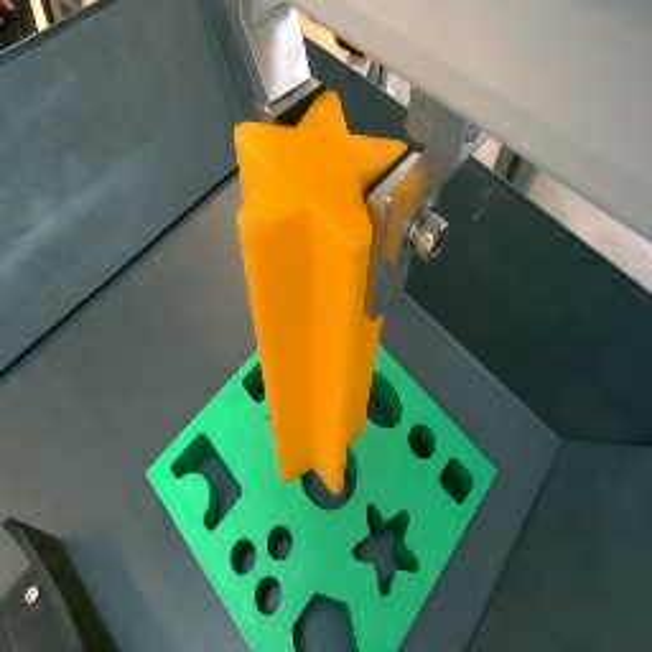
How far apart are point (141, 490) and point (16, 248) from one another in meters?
0.256

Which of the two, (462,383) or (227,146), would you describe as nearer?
(462,383)

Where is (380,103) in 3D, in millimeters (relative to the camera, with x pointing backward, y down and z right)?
(-432, -183, 68)

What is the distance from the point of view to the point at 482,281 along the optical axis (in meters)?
0.427

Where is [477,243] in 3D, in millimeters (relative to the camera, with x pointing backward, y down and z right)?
(-415, -65, 167)

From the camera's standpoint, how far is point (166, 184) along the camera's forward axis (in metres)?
0.530

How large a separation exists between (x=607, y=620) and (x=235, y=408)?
0.332 metres

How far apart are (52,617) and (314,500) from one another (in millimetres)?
246

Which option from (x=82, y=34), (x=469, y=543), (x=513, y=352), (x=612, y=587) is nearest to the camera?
(x=612, y=587)

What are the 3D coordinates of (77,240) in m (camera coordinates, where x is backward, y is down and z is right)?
(-0.478, -0.078, -0.292)

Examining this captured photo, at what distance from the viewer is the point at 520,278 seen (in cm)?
39.7

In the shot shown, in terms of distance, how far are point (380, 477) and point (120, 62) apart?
0.488 m

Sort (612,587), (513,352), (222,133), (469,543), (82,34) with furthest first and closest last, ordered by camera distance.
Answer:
(222,133)
(82,34)
(513,352)
(469,543)
(612,587)

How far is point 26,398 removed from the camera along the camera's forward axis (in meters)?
0.438

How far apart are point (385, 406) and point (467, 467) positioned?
0.094m

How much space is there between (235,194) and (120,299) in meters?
0.187

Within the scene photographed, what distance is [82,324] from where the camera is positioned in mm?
477

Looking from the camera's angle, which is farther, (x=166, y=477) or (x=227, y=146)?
(x=227, y=146)

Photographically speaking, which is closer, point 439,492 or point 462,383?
point 439,492

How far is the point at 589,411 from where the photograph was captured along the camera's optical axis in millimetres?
396

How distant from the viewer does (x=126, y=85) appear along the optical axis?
50.2 centimetres

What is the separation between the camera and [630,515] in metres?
0.339

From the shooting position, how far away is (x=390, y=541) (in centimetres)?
38.2
